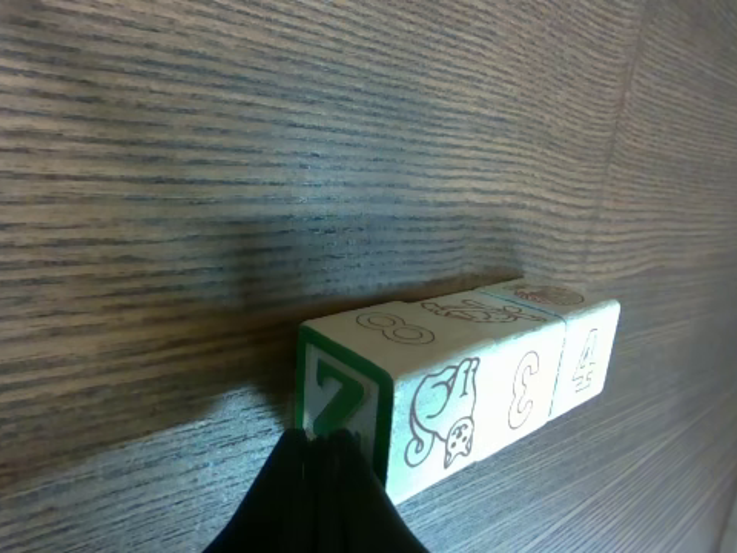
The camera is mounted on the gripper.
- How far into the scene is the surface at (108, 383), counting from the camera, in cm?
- Its depth is about 8.3 centimetres.
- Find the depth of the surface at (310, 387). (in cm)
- Approximately 10.5 centimetres.
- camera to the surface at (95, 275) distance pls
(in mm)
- Maybe 78 millimetres.
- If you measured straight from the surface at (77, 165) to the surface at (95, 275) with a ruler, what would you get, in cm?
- 1.8 centimetres or so.
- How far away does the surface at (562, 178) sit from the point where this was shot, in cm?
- Roughly 16.9 centimetres.
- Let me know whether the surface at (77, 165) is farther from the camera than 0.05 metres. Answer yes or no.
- yes
